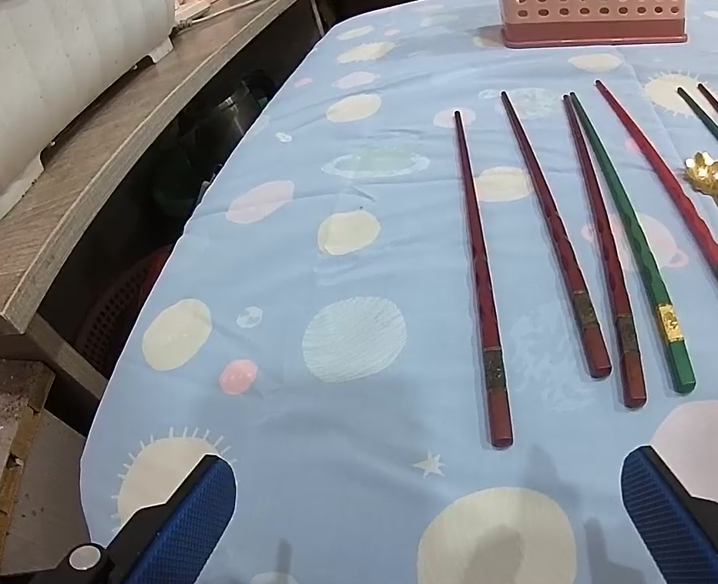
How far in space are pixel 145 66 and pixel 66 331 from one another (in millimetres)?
370

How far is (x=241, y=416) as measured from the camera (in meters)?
0.199

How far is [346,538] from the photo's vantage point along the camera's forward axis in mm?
151

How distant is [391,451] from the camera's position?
6.62 inches

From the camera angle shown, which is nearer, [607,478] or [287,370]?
[607,478]

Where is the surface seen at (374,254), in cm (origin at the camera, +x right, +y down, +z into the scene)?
(0.8, -1.9, 24.0)

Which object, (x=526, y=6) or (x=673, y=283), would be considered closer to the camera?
(x=673, y=283)

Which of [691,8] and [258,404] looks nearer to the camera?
[258,404]

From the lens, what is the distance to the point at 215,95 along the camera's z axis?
659mm

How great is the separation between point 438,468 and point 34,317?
276 mm

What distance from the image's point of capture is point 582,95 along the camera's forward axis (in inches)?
11.56

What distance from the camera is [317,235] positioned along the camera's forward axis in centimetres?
26.5

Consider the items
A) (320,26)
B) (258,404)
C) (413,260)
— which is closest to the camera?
(258,404)

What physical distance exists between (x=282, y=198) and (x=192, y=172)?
1.498 feet

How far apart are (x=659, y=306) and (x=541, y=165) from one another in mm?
119

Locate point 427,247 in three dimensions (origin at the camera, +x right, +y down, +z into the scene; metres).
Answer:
(0.034, -0.022, 0.233)

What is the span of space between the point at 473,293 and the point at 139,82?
42.0cm

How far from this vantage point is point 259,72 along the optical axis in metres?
0.711

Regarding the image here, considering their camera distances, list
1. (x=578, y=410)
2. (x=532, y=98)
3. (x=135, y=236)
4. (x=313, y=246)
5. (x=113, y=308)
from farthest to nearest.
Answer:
(x=135, y=236), (x=113, y=308), (x=532, y=98), (x=313, y=246), (x=578, y=410)

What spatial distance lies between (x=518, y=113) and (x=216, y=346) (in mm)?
241

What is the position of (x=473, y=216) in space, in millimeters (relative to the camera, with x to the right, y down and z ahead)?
(58, -39, 236)

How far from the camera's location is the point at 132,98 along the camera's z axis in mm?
382

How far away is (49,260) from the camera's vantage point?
0.763ft
